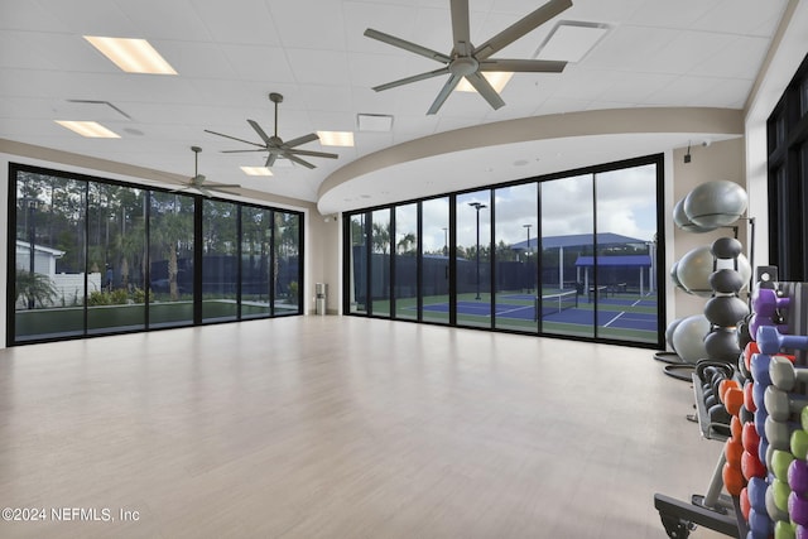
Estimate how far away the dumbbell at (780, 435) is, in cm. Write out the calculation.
Opposite edges: (764, 429), (800, 429)
Real span ≈ 12.0 cm
Span in pixels = 800 − 764 = 36 px
Focal length ≈ 370 px
Depth = focal length × real span / span in pixels = 370 × 12.0 / 36 = 123.3 cm
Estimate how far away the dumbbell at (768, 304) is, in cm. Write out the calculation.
Opposite edges: (751, 302), (789, 302)
Real span ≈ 15.1 cm
Span in pixels = 789 − 751 = 38 px
Depth = focal length × real span / span in pixels = 370 × 15.1 / 38 = 147.0 cm
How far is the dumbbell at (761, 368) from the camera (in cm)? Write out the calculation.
Opposite edges: (760, 353), (761, 385)
Real span ≈ 11.7 cm
Span in pixels = √((761 − 760)² + (385 − 353)²) = 32 px
Depth = focal length × real span / span in pixels = 370 × 11.7 / 32 = 135.3 cm
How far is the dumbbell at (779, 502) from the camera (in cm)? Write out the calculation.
Opposite edges: (776, 479), (774, 521)
Real span ≈ 13.9 cm
Span in pixels = √((776 − 774)² + (521 − 479)²) = 42 px
Depth = focal length × real span / span in pixels = 370 × 13.9 / 42 = 122.5 cm
